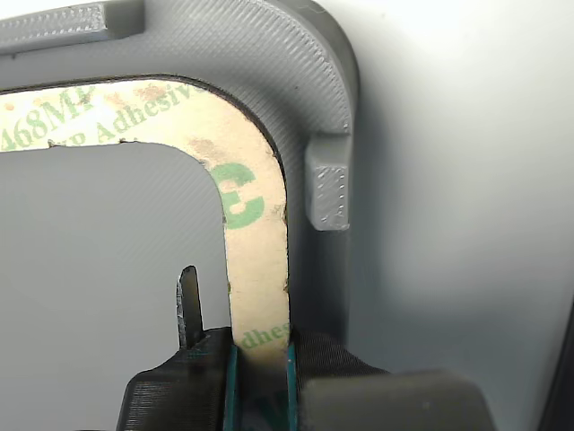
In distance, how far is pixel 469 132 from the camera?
0.175 m

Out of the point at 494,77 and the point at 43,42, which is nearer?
the point at 43,42

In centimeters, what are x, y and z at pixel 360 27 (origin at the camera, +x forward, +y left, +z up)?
(16.6, -1.8, 5.7)

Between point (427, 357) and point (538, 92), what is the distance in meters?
0.100

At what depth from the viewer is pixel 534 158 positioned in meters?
0.176

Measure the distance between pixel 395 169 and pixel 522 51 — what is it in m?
0.054

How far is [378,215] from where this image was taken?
0.190 m

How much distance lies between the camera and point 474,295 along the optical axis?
0.649 feet

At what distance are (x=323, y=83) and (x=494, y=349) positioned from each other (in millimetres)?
128

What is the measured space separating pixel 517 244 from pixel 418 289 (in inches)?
1.42

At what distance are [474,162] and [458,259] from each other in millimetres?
33

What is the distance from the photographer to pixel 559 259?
0.188 meters

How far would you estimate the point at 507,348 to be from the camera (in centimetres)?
20.5

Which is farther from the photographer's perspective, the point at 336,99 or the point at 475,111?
the point at 475,111

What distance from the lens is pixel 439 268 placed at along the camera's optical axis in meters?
0.195

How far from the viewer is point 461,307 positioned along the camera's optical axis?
0.657ft

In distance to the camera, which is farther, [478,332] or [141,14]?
[478,332]

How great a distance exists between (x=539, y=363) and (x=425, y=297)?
0.054 metres

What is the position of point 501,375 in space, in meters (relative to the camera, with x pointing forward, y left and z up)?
(0.210, -0.075, -0.054)

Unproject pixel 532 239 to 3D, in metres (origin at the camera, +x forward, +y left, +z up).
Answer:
(0.187, -0.076, -0.003)

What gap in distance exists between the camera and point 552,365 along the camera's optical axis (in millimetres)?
206
